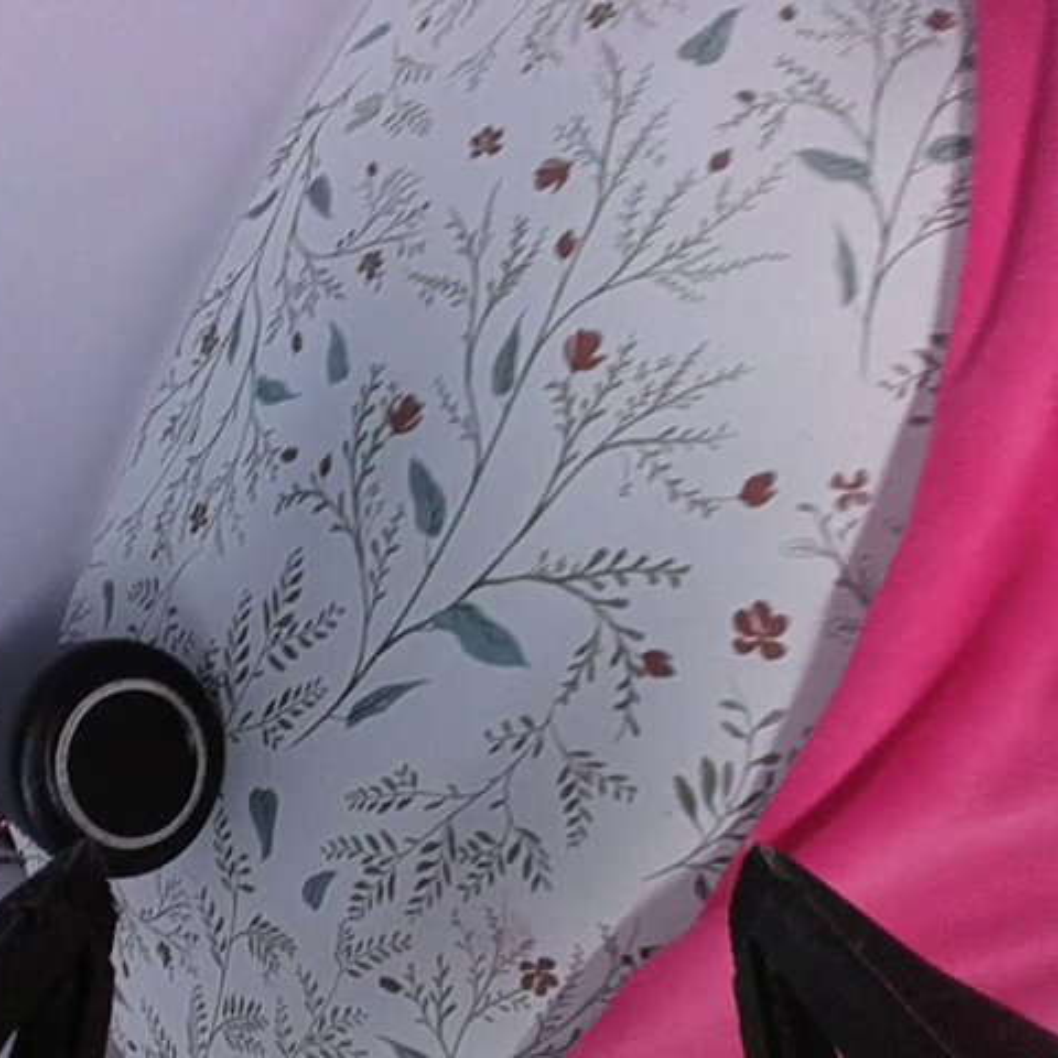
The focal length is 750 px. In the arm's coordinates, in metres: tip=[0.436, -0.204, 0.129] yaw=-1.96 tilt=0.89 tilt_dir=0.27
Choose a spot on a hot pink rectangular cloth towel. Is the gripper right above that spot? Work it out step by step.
Hot pink rectangular cloth towel: pixel (957, 794)
Going straight down, the gripper lands at: (694, 783)
Error right in the image ~ 0.073 m
Error up in the image ~ -0.004 m
Image right, in the arm's axes = (cos(yaw), sin(yaw)) = (cos(-1.96), sin(-1.96)) = (-0.379, -0.925)
Image up, in the arm's axes = (-sin(yaw), cos(yaw)) = (0.925, -0.379)
Move = error right * image right + error up * image up = 0.073 * (-0.379, -0.925) + (-0.004) * (0.925, -0.379) = (-0.031, -0.066) m
Goal = tip + move = (0.436, -0.204) + (-0.031, -0.066) = (0.405, -0.270) m
Distance to move = sqrt((-0.031)**2 + (-0.066)**2) = 0.073 m
Lined up (within 0.02 m)? 0.073 >= 0.02, so no
